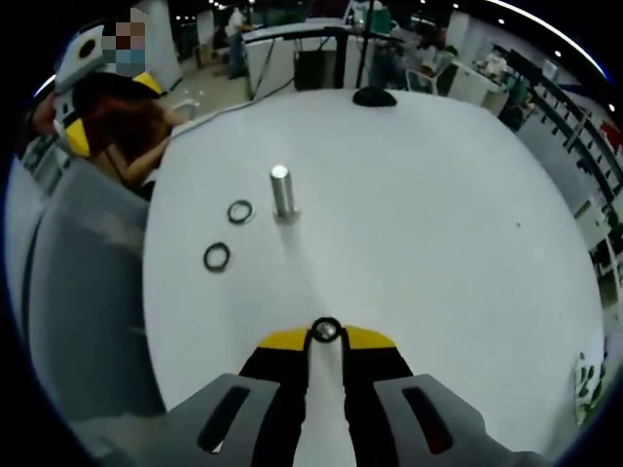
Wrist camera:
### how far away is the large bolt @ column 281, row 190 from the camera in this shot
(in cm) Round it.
19

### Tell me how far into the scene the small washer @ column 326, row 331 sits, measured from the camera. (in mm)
128

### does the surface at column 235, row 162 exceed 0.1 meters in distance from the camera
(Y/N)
Y

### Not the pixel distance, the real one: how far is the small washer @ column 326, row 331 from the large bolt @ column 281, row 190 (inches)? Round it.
5

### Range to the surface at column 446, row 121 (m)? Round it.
0.40

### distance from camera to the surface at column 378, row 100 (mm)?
372

